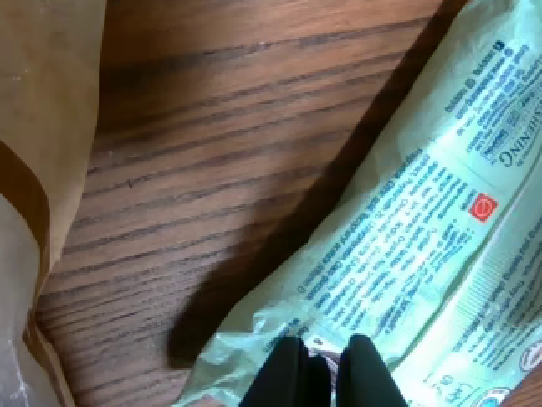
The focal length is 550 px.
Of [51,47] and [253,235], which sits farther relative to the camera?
[253,235]

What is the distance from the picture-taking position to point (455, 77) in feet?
0.342

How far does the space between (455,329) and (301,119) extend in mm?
58

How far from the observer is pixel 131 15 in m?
0.105

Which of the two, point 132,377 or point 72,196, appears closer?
point 72,196

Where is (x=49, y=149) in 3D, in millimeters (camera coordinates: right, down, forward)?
(-40, -10, 101)

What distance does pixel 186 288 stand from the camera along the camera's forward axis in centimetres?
13.3

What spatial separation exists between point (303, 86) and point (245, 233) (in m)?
0.037

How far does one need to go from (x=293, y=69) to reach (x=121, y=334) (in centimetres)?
7.5

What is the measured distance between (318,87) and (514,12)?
1.68 inches

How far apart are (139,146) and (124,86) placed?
13 mm

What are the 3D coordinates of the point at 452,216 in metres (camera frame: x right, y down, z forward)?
(0.038, 0.003, 0.113)

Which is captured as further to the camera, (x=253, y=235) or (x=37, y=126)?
(x=253, y=235)

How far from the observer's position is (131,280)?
129 mm

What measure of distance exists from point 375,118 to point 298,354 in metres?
0.063

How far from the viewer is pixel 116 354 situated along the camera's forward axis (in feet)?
0.449

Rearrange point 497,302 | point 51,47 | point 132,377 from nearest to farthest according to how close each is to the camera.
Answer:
point 51,47, point 497,302, point 132,377

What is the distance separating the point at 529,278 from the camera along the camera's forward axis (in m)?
0.120

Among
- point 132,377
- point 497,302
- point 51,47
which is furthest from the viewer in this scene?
point 132,377

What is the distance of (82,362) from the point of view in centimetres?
13.6

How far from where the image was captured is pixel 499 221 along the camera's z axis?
11.6cm

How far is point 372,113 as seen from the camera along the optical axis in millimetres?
125

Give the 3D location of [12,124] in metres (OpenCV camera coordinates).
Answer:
(-0.044, -0.014, 0.096)
